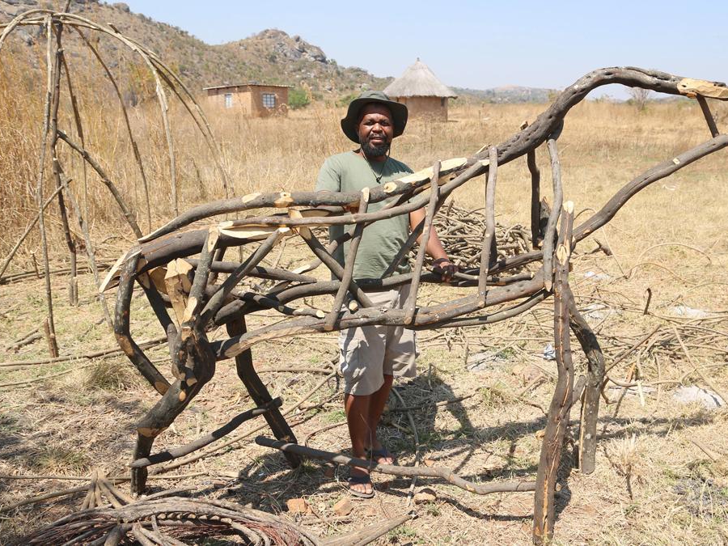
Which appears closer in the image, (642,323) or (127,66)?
(642,323)

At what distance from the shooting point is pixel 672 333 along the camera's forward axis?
3.79 meters

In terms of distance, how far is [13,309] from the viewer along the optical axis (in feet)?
16.1

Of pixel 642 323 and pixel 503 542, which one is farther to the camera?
pixel 642 323

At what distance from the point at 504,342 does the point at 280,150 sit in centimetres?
678

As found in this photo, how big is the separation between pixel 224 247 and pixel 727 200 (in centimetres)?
801

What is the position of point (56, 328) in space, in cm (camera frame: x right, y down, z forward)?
(-228, 41, 452)

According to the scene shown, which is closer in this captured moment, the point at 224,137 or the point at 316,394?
the point at 316,394

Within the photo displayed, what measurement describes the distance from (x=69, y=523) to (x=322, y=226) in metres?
1.34

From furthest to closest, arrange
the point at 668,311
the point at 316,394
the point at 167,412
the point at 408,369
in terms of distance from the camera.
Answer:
the point at 668,311 > the point at 316,394 > the point at 408,369 > the point at 167,412

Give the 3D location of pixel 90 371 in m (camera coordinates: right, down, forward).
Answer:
(-1.63, 0.59, 3.63)

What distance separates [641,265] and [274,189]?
15.9 feet

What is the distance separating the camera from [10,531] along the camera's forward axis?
2.30 meters

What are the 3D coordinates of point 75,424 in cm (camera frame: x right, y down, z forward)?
(-152, 80, 321)

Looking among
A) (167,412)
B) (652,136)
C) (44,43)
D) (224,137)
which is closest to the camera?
(167,412)

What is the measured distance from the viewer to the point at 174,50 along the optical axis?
4096 cm

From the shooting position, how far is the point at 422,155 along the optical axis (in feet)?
39.2

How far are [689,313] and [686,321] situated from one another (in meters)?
0.37

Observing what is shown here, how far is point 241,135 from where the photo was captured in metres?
10.4

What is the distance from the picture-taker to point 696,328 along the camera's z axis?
12.3 ft

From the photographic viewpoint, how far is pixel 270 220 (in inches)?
73.6

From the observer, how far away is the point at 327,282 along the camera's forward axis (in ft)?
6.81

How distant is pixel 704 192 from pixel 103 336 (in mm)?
8083
